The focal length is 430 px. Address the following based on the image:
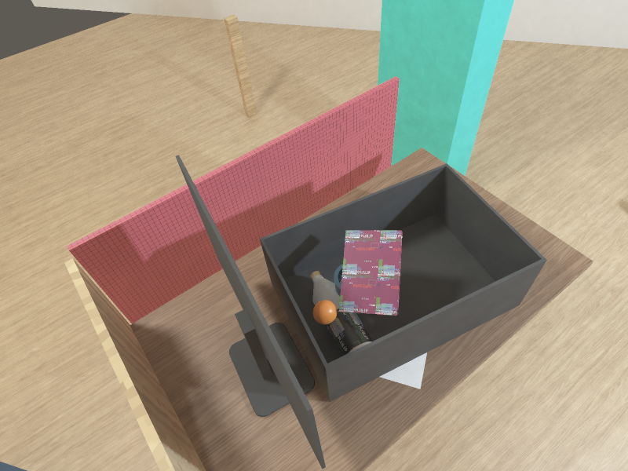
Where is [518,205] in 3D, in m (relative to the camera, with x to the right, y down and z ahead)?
(1.202, -0.178, 2.522)

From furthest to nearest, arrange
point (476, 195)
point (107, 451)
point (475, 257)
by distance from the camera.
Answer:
point (107, 451)
point (475, 257)
point (476, 195)

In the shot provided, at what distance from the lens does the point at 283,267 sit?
127.2cm

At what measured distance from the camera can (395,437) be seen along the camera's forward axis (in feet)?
3.343

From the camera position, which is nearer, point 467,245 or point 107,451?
point 467,245

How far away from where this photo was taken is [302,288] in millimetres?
1293

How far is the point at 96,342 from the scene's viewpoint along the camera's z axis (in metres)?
2.148

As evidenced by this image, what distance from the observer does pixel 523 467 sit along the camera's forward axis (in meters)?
1.681

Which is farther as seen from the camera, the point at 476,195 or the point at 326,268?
the point at 326,268

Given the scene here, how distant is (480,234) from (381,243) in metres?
0.336

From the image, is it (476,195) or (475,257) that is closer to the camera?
(476,195)

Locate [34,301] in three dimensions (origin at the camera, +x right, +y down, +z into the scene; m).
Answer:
(-1.521, 0.356, 2.331)

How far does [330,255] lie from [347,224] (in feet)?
0.432

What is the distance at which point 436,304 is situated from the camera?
1.229m

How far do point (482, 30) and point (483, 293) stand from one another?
1.248m

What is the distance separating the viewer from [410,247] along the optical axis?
136.1 centimetres

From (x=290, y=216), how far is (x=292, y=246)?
48.3cm

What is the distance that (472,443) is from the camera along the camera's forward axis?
1747 mm

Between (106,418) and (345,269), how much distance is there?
57.87 inches

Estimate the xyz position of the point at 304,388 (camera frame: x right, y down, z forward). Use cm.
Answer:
(-2.3, 39.2, 109.6)

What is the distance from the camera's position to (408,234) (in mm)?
1395

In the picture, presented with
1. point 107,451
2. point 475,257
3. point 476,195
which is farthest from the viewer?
point 107,451

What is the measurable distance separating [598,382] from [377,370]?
1374mm
